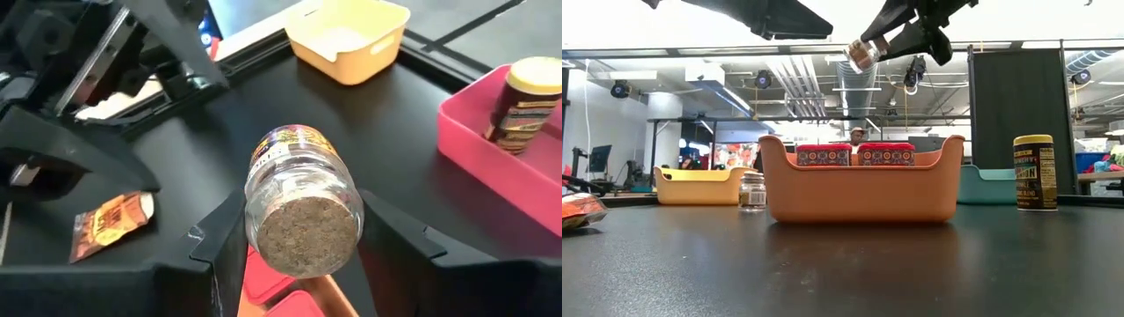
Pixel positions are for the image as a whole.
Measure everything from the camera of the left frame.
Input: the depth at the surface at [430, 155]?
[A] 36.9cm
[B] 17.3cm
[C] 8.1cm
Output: [A]
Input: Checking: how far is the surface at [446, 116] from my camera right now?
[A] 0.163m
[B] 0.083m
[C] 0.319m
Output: [C]
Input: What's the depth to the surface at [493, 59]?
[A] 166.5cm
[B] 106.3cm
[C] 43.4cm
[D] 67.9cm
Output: [A]
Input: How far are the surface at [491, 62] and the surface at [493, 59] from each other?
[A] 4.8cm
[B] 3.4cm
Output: [B]
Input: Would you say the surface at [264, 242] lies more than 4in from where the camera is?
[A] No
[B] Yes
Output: [A]
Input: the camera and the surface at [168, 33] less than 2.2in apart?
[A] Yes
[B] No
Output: [B]
